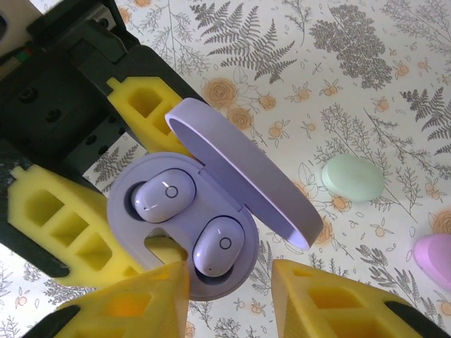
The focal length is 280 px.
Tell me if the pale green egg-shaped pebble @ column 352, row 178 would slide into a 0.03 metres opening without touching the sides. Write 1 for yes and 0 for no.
0
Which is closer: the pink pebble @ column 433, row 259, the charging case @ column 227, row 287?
charging case
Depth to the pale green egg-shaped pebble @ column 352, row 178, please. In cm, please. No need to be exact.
27
